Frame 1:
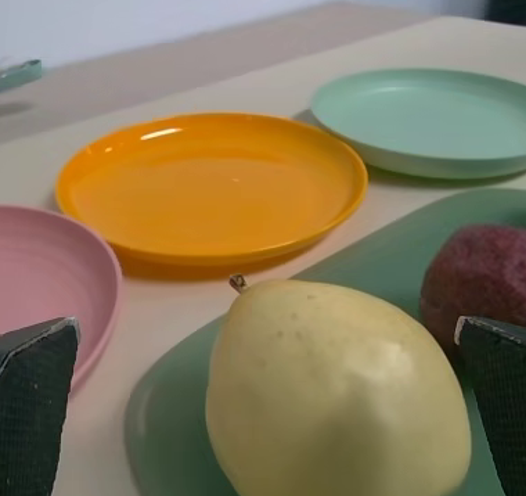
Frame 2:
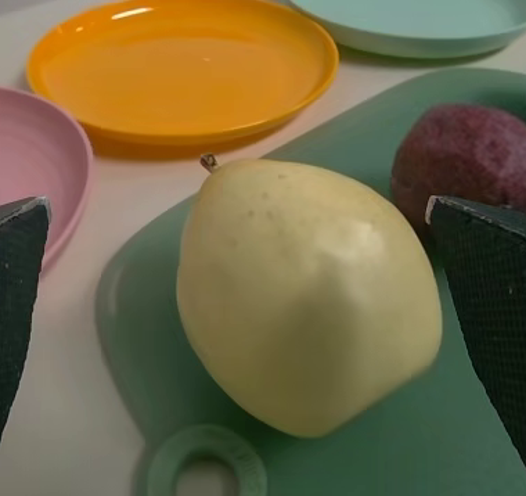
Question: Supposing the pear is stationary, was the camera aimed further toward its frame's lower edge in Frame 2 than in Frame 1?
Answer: Yes.

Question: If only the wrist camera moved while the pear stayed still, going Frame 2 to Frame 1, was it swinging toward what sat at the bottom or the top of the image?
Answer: The top.

